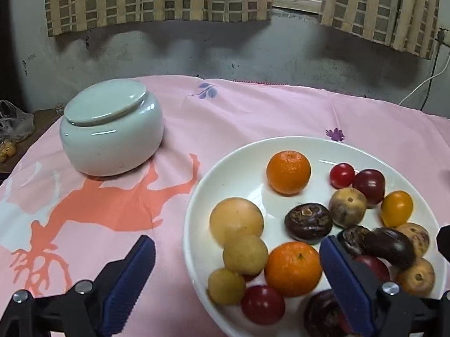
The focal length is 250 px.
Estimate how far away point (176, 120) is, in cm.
34.5
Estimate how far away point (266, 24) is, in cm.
76.0
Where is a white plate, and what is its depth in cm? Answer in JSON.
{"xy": [196, 269], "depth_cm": 16.3}
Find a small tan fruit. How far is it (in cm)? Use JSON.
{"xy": [245, 255], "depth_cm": 15.0}
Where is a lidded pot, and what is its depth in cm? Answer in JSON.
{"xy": [111, 130], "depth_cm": 23.3}
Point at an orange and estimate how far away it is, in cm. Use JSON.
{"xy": [293, 268], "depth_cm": 16.0}
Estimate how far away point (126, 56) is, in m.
0.852
